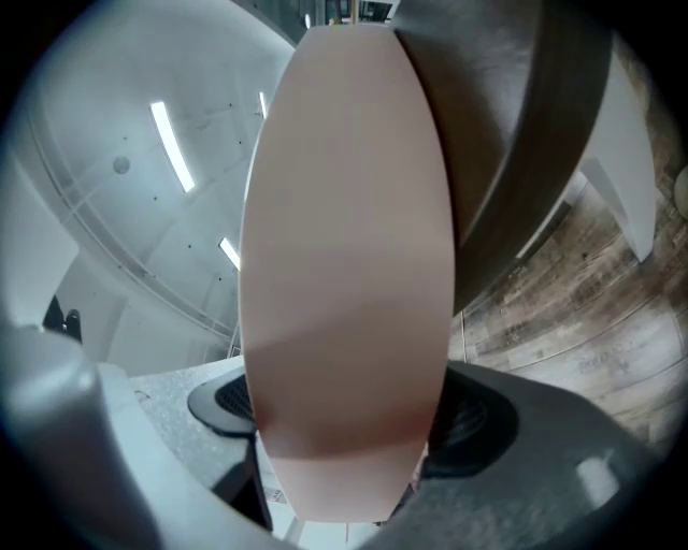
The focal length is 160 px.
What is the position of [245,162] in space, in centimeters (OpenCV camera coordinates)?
(-282.9, -331.9, 370.8)

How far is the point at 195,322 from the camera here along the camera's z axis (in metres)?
2.239

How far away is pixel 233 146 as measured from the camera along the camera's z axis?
3059 millimetres

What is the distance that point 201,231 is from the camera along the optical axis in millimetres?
2608

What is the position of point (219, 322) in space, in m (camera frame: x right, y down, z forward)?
(-2.609, 0.955, 2.888)

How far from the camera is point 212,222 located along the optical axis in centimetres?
289.4

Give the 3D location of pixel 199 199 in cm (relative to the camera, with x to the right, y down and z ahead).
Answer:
(-287.1, -156.1, 242.5)

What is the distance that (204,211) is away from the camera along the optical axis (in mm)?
2630

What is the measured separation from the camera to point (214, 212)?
292.0cm

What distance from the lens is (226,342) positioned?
3.074 meters

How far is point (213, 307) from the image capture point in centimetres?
293.2

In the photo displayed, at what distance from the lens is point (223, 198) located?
3.117 metres

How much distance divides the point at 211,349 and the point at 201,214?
2750 mm
